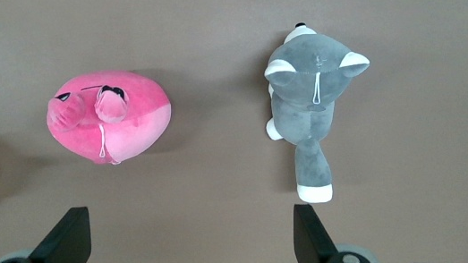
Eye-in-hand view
> Looking down the gripper's axis, how far ahead of the tips is the pink toy at column 108, row 115, in cm? Number only.
27.6
> In the left-right direction, how far is the pink toy at column 108, row 115 from the fingers, in cm? Number only. Use signs: + is right.
-12.1
